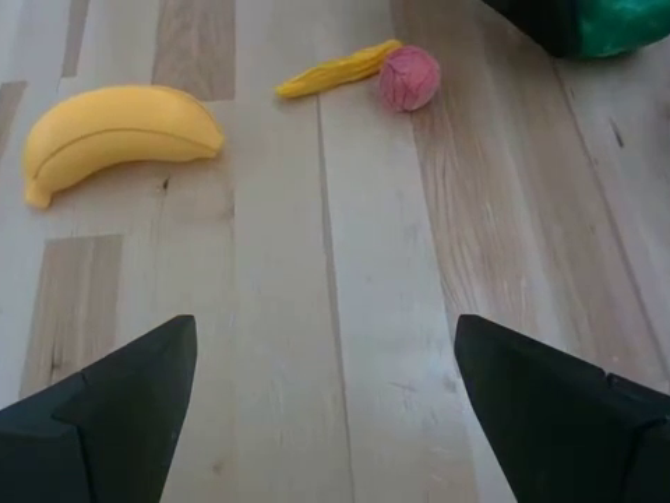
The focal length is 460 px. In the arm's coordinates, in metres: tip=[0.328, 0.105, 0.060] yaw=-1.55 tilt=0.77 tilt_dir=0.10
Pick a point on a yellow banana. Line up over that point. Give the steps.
Yellow banana: pixel (122, 133)
Where the gripper would land: (326, 377)
Gap right in the image: about -0.087 m
Gap up in the image: about 0.102 m
Image right, in the arm's axes = (cos(yaw), sin(yaw)) = (cos(-1.55), sin(-1.55)) = (0.021, -1.000)
Image up, in the arm's axes = (-sin(yaw), cos(yaw)) = (1.000, 0.021)
Move = gap right * image right + gap up * image up = -0.087 * (0.021, -1.000) + 0.102 * (1.000, 0.021) = (0.100, 0.089) m
Goal = tip + move = (0.328, 0.105) + (0.100, 0.089) = (0.428, 0.194) m
Distance to move = sqrt(0.100^2 + 0.089^2) = 0.134 m
Already lined up (within 0.02 m)? 0.134 >= 0.02, so no
